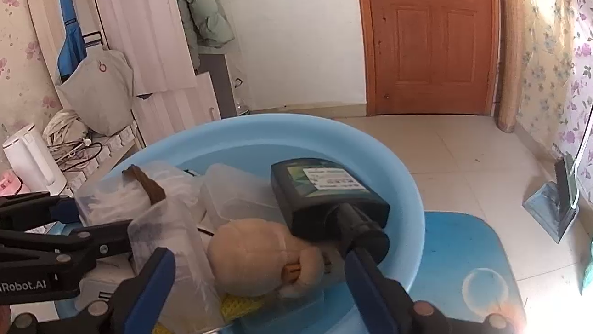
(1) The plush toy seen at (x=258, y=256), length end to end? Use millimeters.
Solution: It comes to about 61 mm.
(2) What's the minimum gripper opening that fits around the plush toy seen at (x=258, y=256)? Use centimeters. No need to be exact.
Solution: 4 cm wide.
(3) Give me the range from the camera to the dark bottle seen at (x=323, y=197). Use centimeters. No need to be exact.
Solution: 15 cm or so.
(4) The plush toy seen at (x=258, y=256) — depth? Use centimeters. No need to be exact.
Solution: It's 14 cm away.
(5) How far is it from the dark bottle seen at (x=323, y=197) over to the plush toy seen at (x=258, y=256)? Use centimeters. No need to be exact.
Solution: Roughly 5 cm in a straight line.
